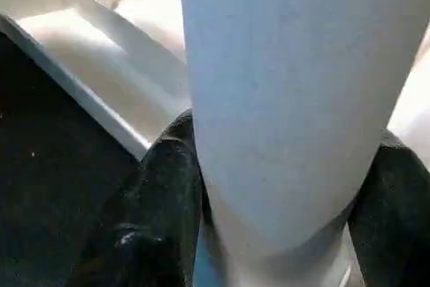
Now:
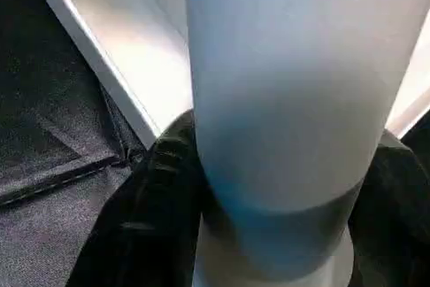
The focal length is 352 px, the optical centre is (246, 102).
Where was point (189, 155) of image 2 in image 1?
on the gripper
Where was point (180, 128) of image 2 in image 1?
on the gripper
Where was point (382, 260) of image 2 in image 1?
on the gripper
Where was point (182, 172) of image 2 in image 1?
on the gripper
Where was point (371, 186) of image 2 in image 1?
on the gripper
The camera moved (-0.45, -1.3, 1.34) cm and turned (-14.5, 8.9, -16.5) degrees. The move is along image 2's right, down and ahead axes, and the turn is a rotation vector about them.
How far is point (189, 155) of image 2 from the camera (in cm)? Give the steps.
In image 1: it moves with the camera, so can't triangulate
Depth ~ 8.3 cm
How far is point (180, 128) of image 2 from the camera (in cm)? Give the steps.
In image 1: it moves with the camera, so can't triangulate
Depth ~ 9.1 cm
